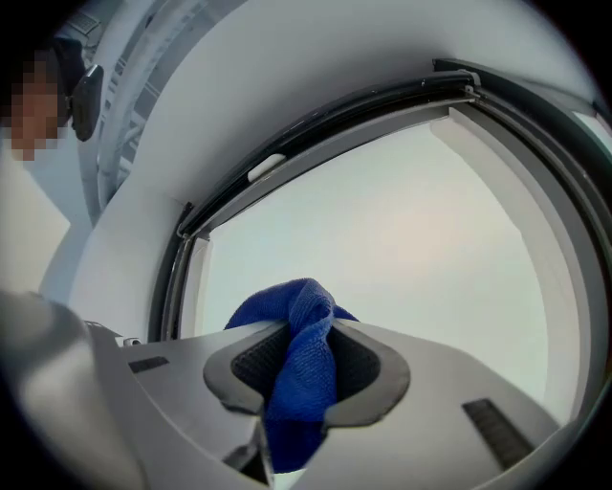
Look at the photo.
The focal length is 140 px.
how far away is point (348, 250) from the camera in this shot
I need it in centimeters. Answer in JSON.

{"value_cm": 20.2}

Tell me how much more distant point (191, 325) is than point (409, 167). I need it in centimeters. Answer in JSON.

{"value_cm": 12.6}

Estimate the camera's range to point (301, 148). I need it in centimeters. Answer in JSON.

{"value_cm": 20.5}

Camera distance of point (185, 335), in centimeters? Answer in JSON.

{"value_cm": 29.6}

